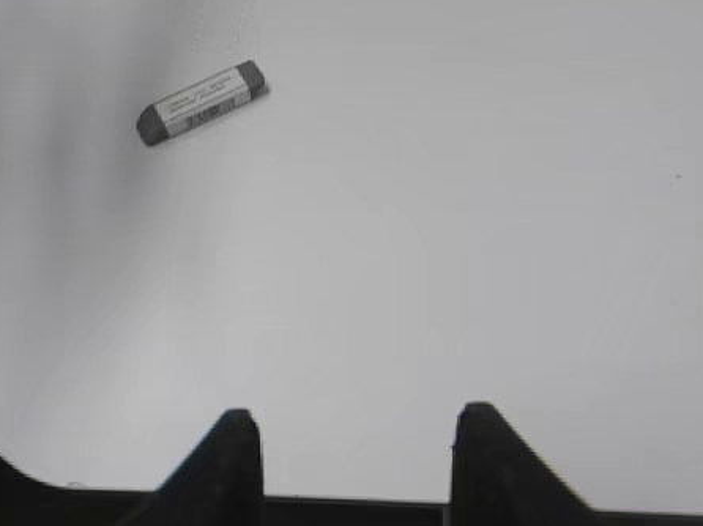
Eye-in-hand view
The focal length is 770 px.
fingertip plane to the eraser:
11 inches
end effector lateral offset to the eraser:
left 3 inches
